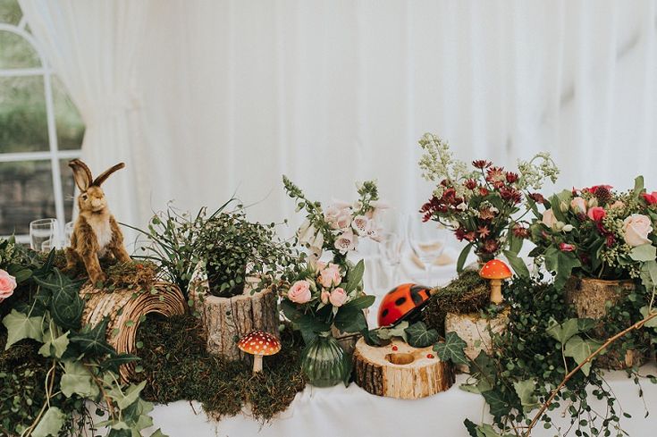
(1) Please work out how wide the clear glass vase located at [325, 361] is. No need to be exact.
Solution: 0.1 m
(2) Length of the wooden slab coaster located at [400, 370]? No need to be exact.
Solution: 0.2 m
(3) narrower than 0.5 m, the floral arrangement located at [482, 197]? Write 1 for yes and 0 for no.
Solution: 1
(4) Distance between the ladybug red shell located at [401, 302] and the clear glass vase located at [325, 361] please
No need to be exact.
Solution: 0.2 m
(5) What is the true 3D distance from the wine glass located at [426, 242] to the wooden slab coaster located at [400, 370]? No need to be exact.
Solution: 0.5 m
